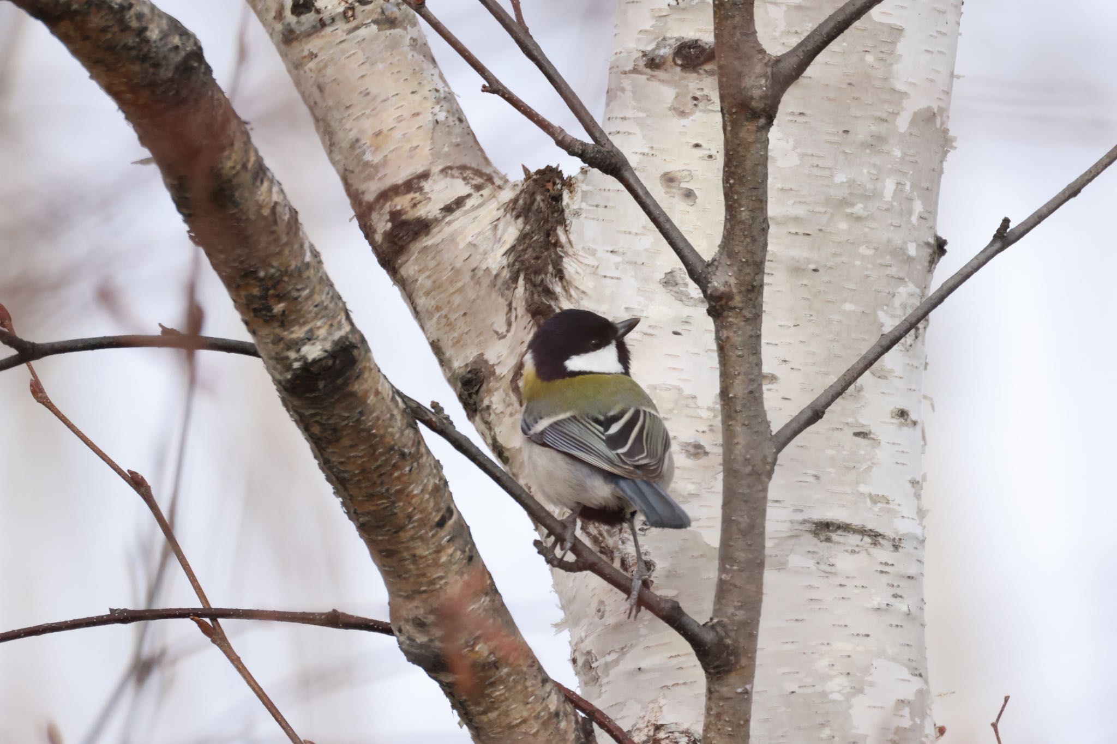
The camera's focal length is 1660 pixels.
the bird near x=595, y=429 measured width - 4.8 centimeters.
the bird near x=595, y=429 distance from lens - 59.4 centimeters.
